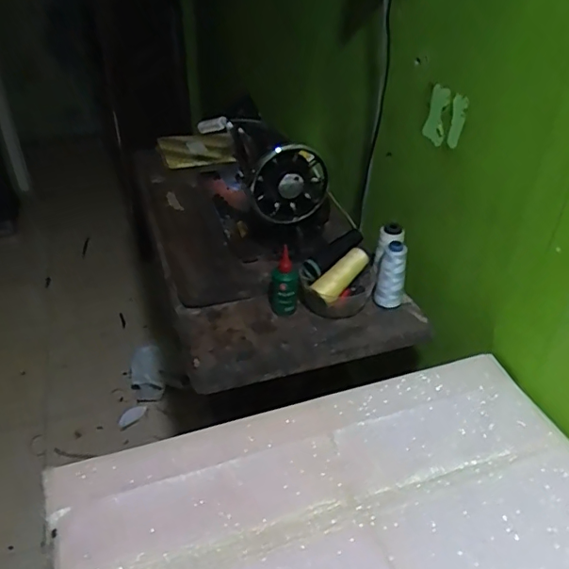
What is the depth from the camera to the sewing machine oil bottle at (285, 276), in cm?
83.7
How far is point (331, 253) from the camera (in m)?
0.851
